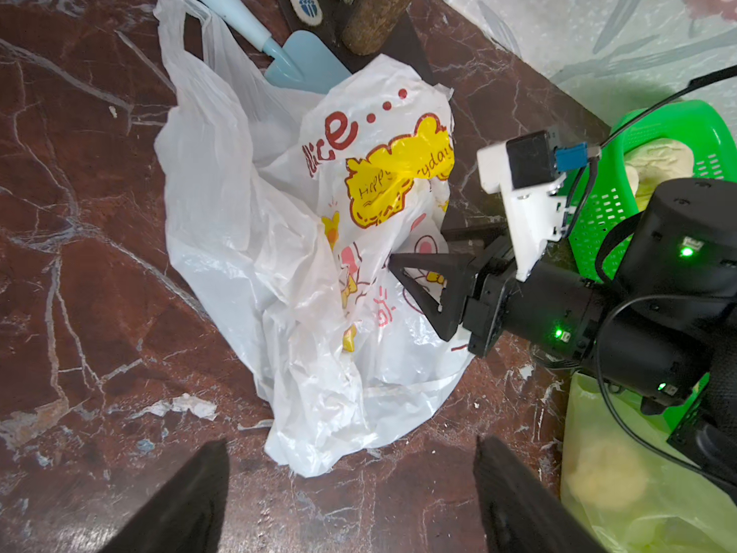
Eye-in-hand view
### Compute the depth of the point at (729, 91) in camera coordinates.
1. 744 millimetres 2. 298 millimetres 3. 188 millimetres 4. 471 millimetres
4. 471 millimetres

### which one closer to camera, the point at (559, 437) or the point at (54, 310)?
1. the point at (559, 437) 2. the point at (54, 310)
2. the point at (54, 310)

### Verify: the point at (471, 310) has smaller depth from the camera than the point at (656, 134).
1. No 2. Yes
2. Yes

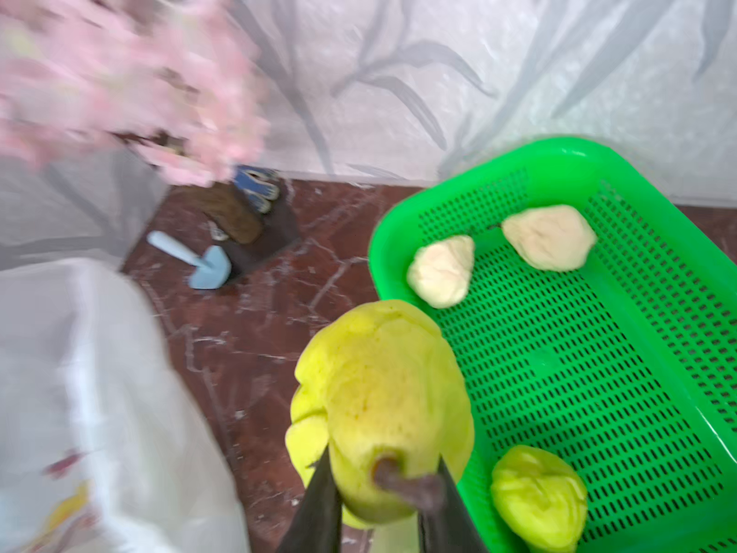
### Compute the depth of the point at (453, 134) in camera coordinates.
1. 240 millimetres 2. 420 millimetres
2. 420 millimetres

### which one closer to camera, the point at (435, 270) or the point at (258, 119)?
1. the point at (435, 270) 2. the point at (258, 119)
2. the point at (258, 119)

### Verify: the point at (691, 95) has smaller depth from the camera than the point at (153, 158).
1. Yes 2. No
2. No

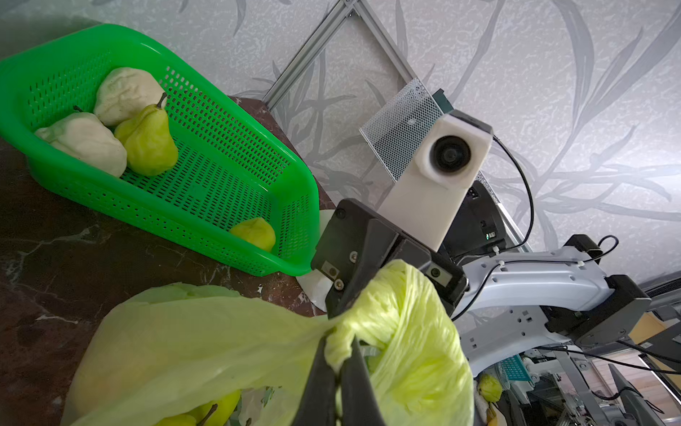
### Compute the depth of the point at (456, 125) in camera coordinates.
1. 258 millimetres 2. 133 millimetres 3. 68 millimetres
2. 133 millimetres

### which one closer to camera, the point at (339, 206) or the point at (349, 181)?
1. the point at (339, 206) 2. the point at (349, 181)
1. the point at (339, 206)

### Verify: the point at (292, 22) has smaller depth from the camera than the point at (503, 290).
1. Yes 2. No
2. No

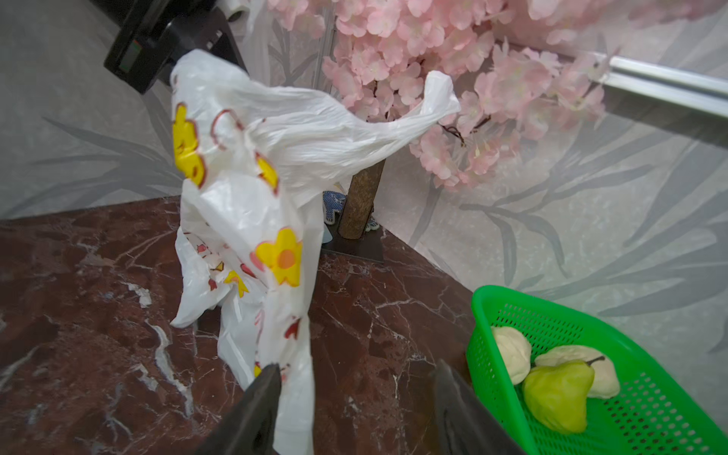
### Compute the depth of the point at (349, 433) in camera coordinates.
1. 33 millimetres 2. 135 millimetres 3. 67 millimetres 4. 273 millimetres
4. 273 millimetres

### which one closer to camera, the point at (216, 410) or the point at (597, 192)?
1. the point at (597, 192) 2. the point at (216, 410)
2. the point at (216, 410)

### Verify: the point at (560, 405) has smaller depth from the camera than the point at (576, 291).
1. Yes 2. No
1. Yes

